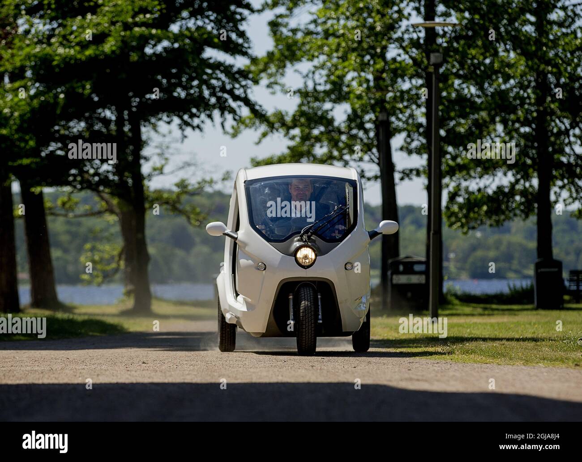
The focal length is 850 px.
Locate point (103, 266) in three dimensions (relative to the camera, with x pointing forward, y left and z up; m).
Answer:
(40.44, 8.96, -1.71)

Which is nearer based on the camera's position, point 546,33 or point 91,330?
point 91,330

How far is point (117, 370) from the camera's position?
329 inches

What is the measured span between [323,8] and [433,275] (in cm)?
1181

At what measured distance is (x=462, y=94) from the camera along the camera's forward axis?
26656 millimetres

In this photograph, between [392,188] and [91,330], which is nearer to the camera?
[91,330]

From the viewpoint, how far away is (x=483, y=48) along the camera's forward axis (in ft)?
80.4

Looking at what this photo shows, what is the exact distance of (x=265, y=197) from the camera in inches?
428

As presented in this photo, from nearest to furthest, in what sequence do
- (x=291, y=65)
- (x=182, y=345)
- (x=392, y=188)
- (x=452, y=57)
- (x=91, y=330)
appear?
(x=182, y=345) < (x=91, y=330) < (x=452, y=57) < (x=392, y=188) < (x=291, y=65)

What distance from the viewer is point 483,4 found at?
24.2 metres

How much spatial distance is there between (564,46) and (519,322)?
478 inches

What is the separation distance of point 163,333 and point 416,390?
13438mm

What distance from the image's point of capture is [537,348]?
11.1 m

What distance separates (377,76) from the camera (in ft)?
90.8

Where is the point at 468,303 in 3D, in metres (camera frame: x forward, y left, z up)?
(29.67, -6.21, -2.52)

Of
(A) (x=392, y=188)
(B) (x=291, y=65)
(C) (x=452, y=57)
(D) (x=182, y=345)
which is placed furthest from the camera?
(B) (x=291, y=65)

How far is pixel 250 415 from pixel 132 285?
1047 inches

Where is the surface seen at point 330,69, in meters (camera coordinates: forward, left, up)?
(28.25, -1.31, 5.37)

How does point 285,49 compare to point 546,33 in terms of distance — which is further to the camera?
point 285,49

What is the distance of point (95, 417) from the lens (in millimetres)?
5527

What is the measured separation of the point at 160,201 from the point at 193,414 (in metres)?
31.5

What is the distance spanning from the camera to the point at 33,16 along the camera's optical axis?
1096 inches

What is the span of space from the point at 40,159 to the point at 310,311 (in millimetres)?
18274
